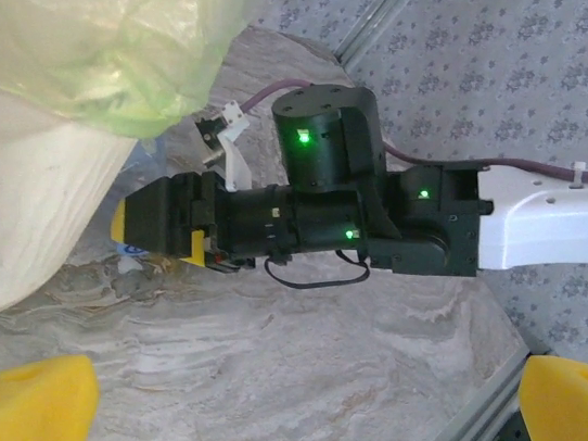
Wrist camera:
Work out how far pixel (310, 55) is from pixel (179, 288). (Unit: cm) A rough figure will do. The straight-line distance between pixel (310, 55) and pixel (179, 288) is 60 cm.
How far is pixel (304, 425) from where the picture was taken (cm)? A rough figure will do. The depth of pixel (304, 425) is 40 cm.
Guess how far pixel (152, 122) is from the lens. (Unit: cm) A rough figure will do. The range from the camera to pixel (152, 122) is 20 cm.
